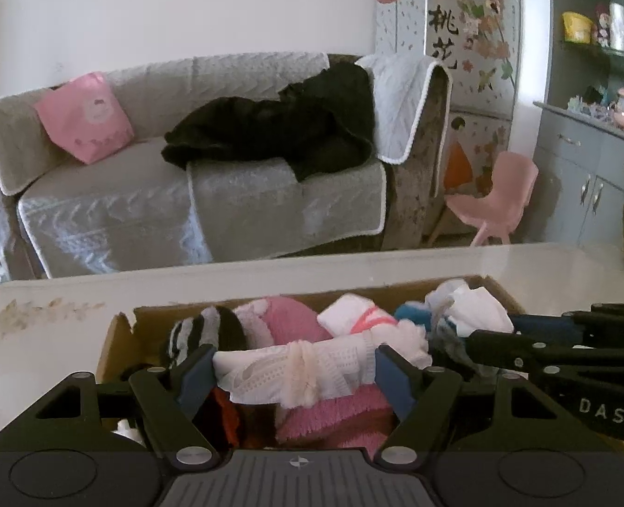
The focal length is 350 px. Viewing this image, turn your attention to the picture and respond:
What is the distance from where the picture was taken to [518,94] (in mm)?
1191

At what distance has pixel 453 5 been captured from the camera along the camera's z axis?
3.158 feet

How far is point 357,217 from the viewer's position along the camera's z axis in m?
1.057

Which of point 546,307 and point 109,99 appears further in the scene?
point 109,99

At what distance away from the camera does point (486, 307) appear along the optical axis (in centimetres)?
19.6

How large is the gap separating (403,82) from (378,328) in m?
0.950

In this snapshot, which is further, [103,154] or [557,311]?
[103,154]

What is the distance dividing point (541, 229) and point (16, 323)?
1534 mm

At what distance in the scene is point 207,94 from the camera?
1264mm

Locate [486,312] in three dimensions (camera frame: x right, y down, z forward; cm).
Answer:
(10.7, 3.5, 19.2)

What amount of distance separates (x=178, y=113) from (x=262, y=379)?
1.399 metres

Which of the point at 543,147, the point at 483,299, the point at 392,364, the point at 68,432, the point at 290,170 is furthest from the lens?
the point at 543,147

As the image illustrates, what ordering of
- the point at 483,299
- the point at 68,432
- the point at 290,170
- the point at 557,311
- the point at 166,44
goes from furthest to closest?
the point at 166,44
the point at 290,170
the point at 557,311
the point at 483,299
the point at 68,432

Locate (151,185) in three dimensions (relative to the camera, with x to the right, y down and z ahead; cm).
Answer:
(-45.5, -19.7, 90.2)

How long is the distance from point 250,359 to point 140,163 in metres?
1.060

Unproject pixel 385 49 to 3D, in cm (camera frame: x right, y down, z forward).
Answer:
(33.5, -91.9, 134.3)

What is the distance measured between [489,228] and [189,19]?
1481 mm

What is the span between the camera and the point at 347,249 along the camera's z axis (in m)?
1.135

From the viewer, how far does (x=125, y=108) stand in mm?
1198

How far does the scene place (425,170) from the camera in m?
1.069

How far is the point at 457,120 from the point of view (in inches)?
47.35

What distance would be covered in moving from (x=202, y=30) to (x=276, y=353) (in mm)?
1571
